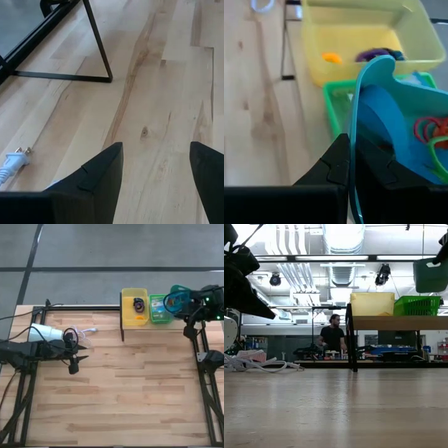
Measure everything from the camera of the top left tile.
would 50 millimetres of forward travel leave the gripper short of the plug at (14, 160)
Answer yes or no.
Yes
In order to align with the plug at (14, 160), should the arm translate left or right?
Left
